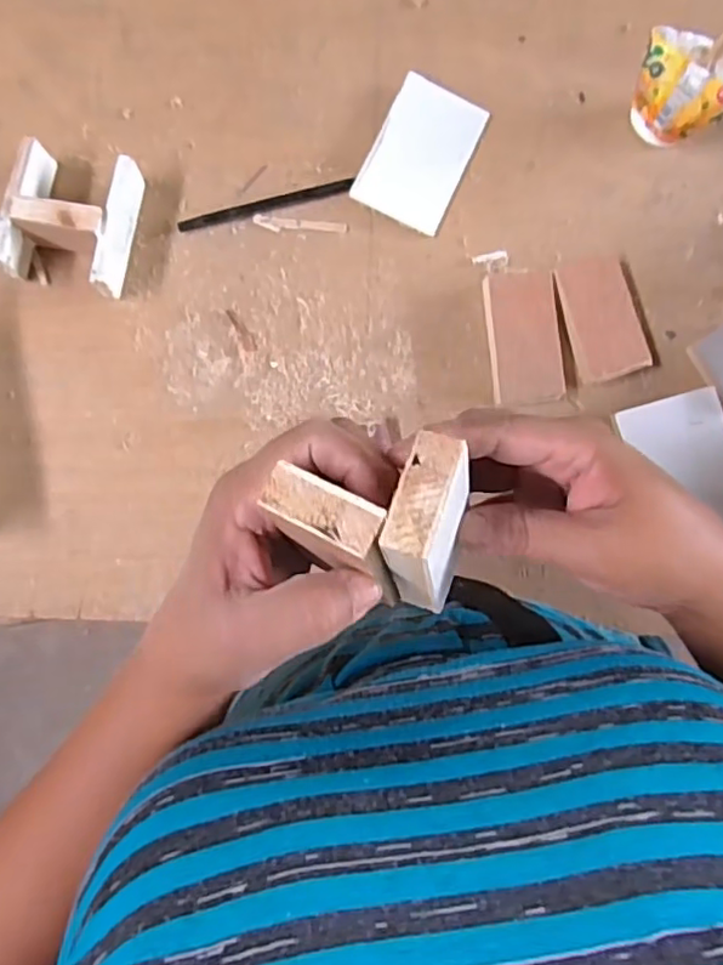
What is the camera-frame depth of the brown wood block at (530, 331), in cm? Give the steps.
Edges: (517, 270), (531, 407)
Real size across the line of sight: about 9.3 cm
Size in pixels = sqrt((531 - 517)^2 + (407 - 270)^2) = 138 px
Focal length: about 720 px
Depth = focal length * real size / size in pixels = 720 * 9.3 / 138 = 48.5 cm
